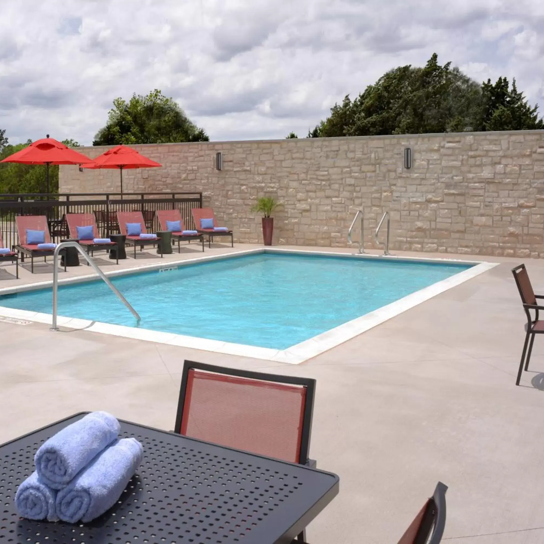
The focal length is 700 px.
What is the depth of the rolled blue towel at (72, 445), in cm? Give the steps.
Endpoints: (40, 480), (112, 415)
True size ≈ 23.0 cm
Size in pixels = sqrt((112 - 40)^2 + (480 - 415)^2) = 97 px
Depth = focal length * true size / size in pixels = 700 * 23.0 / 97 = 166.0 cm
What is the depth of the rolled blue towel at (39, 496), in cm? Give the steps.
Endpoints: (35, 470), (35, 520)
True size ≈ 11.4 cm
Size in pixels = 520 - 470 = 50 px
Depth = focal length * true size / size in pixels = 700 * 11.4 / 50 = 159.6 cm
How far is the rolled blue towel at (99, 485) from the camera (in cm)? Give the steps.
Endpoints: (59, 520), (141, 444)
True size ≈ 26.0 cm
Size in pixels = sqrt((141 - 59)^2 + (520 - 444)^2) = 112 px
Depth = focal length * true size / size in pixels = 700 * 26.0 / 112 = 162.5 cm
